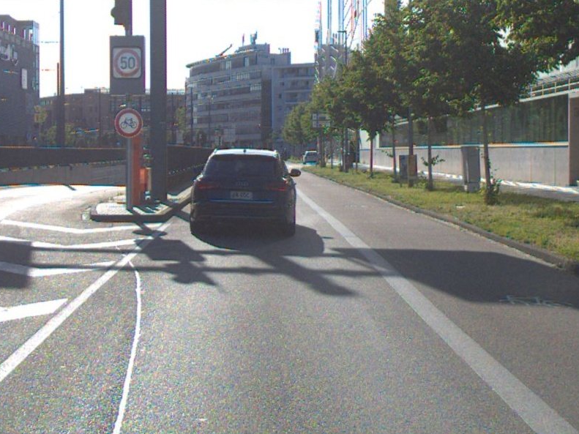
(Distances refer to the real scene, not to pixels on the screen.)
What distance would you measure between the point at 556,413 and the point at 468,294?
18.2 ft

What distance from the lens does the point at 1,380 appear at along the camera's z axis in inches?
307

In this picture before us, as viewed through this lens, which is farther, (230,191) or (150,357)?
(230,191)

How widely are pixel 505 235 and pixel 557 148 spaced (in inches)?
918

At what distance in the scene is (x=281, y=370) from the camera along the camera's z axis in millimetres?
8256

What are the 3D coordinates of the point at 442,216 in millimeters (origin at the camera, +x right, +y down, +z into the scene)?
(3443, -25, 26684)

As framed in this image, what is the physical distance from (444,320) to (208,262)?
534 cm

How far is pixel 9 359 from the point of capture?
27.6 feet

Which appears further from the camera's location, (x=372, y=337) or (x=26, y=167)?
(x=26, y=167)

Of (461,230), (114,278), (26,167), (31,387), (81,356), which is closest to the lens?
(31,387)

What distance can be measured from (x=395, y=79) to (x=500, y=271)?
85.8 ft

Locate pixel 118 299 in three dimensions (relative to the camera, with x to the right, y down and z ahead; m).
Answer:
(-1.70, 0.78, 11.82)

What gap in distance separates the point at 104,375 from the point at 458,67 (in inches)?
917

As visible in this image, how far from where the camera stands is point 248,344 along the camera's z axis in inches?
370

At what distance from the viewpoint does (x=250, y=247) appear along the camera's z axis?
17861 millimetres

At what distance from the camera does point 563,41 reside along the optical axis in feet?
68.6

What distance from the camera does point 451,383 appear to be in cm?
796

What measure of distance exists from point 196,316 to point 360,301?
2.06 meters

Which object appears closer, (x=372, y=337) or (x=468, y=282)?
(x=372, y=337)

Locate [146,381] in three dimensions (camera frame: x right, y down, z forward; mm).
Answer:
(-947, 1032, 7901)

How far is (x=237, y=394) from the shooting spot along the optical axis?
740cm

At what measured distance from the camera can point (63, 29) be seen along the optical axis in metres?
69.5

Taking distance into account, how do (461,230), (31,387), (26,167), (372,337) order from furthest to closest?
(26,167)
(461,230)
(372,337)
(31,387)
